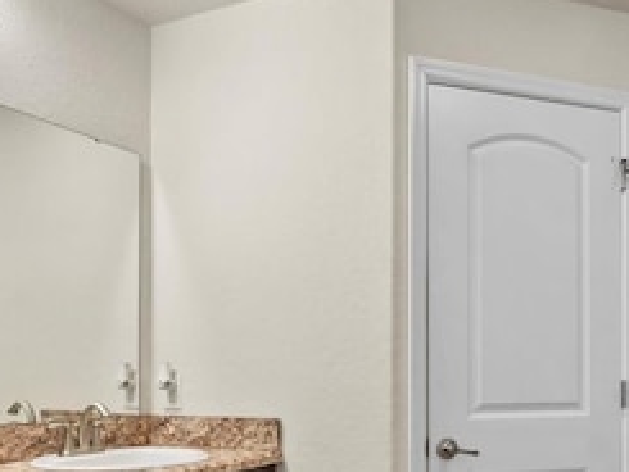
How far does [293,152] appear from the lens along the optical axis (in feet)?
8.09

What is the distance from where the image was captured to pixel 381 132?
7.58 feet

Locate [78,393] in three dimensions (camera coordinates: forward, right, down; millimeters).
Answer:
(2435, -738, 510)

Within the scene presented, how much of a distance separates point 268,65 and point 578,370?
1412 millimetres

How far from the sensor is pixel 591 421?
2.34 m

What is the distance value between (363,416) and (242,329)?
1.68 feet

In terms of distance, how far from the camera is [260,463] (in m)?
2.27

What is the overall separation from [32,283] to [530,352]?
1.55 metres

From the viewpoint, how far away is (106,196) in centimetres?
261

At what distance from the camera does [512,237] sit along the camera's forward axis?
2369mm

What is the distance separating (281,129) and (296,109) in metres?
0.08

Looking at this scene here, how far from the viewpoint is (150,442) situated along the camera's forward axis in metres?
2.55

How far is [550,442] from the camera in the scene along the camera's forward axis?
230cm

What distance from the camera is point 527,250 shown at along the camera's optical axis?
93.6 inches

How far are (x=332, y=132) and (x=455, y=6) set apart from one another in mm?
542

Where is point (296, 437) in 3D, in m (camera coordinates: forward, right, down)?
(2.33, -0.05, 0.64)

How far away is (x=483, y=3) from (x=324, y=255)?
0.93 meters

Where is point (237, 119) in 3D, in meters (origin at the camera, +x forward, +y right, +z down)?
(2.61, -0.24, -0.37)
